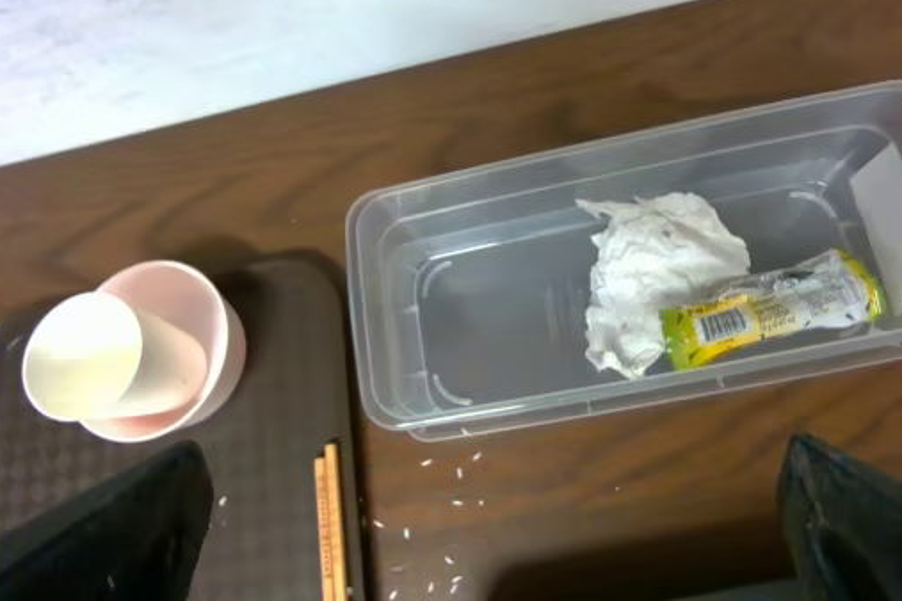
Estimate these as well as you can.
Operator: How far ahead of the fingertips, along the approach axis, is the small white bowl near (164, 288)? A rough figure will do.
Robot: 29 cm.
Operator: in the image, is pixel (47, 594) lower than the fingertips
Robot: Yes.
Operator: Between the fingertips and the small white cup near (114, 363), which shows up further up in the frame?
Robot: The small white cup near (114, 363).
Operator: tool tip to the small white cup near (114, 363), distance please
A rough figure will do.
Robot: 33 cm.
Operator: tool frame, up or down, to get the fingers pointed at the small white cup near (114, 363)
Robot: Down.
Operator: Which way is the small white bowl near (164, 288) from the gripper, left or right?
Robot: Left.
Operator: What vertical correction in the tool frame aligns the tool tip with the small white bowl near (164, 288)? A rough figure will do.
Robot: Down: 10 cm.
